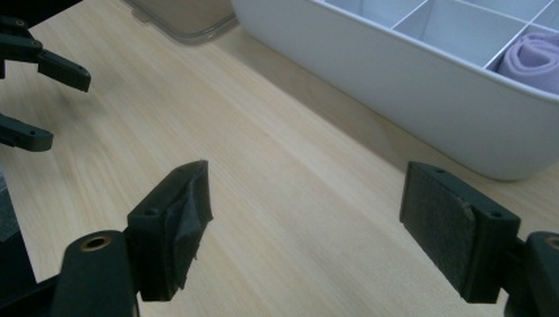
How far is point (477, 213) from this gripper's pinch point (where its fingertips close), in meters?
0.059

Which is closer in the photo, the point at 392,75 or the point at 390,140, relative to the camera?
the point at 392,75

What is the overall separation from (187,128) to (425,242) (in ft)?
0.690

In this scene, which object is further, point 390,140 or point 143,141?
point 143,141

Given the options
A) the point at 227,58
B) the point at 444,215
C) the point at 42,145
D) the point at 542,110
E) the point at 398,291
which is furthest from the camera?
the point at 227,58

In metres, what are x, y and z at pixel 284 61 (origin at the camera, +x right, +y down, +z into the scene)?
(0.005, -0.092, 0.274)

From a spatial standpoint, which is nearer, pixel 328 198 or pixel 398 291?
pixel 398 291

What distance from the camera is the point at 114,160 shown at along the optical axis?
0.801ft

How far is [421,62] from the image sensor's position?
0.151 m

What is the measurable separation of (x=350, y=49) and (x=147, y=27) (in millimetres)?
276

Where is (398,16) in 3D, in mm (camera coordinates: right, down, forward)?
(97, -115, 231)

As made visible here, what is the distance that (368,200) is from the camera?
189mm

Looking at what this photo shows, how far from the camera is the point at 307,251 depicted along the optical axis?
17.9cm

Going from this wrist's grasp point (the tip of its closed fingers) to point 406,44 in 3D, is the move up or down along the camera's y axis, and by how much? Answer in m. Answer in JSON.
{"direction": "up", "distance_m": 0.066}

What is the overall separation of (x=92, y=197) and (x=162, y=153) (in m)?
0.063

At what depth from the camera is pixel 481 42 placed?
0.198 m

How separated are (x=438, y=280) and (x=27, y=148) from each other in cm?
29.6

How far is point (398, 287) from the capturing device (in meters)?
0.160

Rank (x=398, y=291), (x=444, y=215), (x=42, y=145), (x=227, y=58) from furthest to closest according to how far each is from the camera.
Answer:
(x=227, y=58) → (x=42, y=145) → (x=398, y=291) → (x=444, y=215)

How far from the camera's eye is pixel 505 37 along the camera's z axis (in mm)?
184

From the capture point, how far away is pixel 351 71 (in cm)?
20.6

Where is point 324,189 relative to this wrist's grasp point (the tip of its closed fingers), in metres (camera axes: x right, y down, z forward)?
(0.023, 0.015, 0.086)

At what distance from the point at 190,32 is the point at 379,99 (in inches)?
9.06

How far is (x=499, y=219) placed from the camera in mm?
64

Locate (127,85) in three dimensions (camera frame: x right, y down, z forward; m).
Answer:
(-0.157, -0.076, 0.295)

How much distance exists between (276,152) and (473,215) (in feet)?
0.527

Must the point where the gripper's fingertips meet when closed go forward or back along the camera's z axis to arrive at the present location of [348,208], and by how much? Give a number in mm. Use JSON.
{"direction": "forward", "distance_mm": 77}
